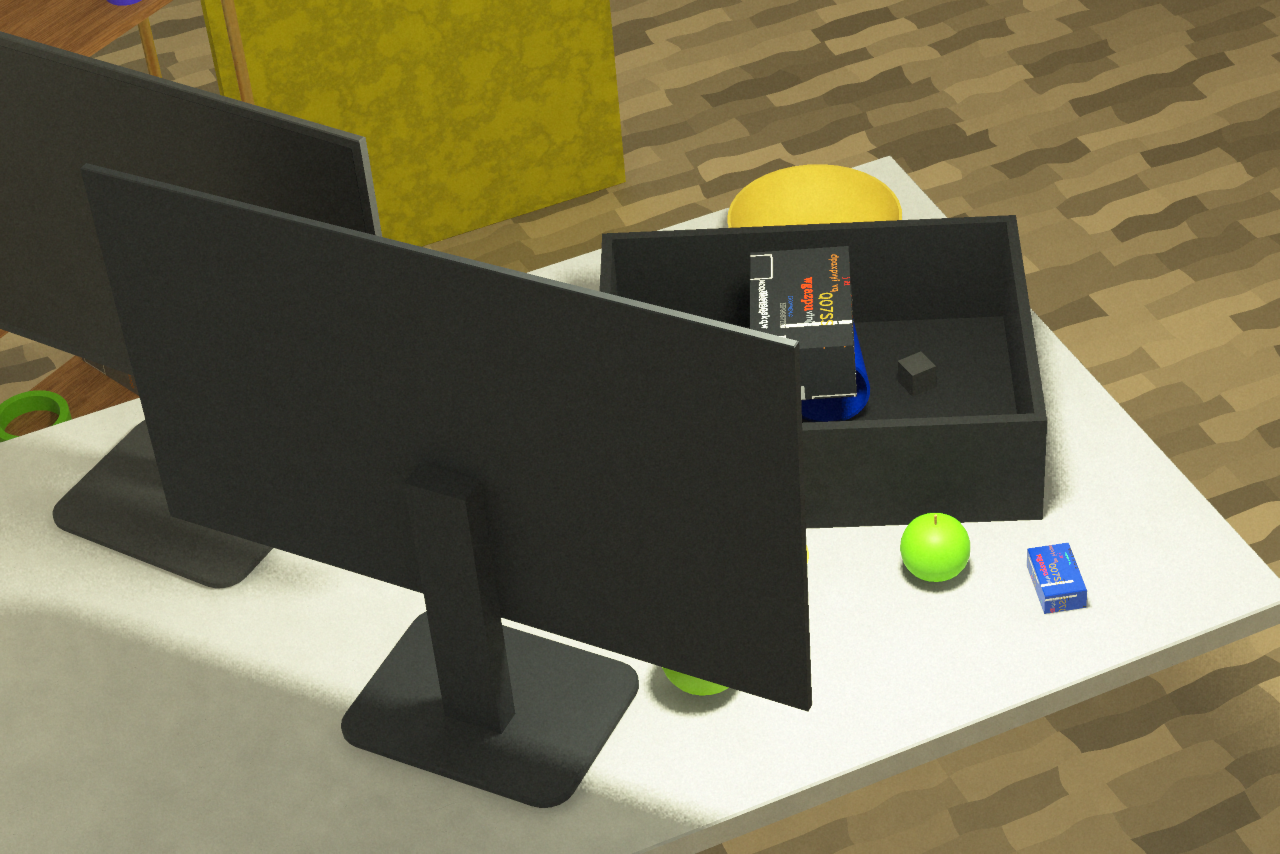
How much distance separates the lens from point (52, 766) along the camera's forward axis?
86.81 inches

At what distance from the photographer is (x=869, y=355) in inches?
99.69

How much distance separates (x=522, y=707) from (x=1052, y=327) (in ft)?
5.434

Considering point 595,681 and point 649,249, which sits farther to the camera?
point 649,249

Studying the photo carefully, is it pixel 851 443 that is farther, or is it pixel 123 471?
pixel 123 471

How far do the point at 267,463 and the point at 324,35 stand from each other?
1591 mm

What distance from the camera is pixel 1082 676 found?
2.201m

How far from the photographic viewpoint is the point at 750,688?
80.26 inches

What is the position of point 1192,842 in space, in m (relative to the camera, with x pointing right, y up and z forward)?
(0.632, -0.476, 2.961)

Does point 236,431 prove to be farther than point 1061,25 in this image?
No

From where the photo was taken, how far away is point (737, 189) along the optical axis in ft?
13.000

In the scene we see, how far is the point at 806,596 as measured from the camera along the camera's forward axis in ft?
6.385

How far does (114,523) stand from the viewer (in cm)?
241.5

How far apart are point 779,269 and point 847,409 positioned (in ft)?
0.496

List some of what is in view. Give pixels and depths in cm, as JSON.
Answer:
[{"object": "cube", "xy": [916, 373], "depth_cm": 246.7}, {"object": "box", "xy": [809, 313], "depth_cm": 236.5}]

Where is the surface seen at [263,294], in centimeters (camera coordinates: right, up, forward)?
(-29.1, 10.2, 199.9)

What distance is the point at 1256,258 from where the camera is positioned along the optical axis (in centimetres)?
374.9

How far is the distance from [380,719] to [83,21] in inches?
44.21
